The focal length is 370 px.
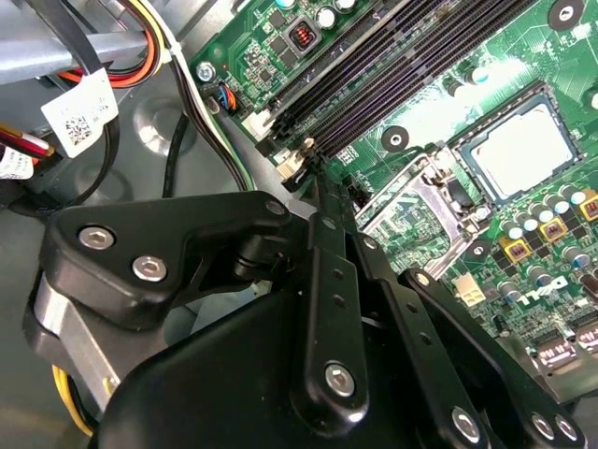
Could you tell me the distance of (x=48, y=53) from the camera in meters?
0.082

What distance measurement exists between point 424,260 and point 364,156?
6.7 cm

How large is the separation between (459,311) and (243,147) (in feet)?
0.390

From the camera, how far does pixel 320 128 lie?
0.157 meters

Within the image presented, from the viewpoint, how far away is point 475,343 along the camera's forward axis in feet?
0.309

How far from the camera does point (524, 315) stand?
0.210 m

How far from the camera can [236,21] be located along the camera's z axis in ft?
0.473

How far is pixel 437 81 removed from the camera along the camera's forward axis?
151 millimetres

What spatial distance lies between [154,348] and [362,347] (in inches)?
1.60

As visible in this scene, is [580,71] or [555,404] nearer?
[555,404]

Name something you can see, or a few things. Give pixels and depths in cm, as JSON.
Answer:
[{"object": "green motherboard", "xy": [522, 47], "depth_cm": 14.3}, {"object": "cpu", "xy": [519, 149], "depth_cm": 15.6}]

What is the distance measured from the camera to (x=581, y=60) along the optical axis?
144mm

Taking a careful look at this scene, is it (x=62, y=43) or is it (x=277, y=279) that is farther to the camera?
(x=277, y=279)

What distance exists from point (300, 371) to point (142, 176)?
6.20 inches

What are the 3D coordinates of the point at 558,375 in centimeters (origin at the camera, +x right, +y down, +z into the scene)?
(15.0, 8.9, 21.1)

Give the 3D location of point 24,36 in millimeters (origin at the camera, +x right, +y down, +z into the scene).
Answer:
(-58, -40, 78)

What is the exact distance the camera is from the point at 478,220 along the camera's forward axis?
7.04 inches
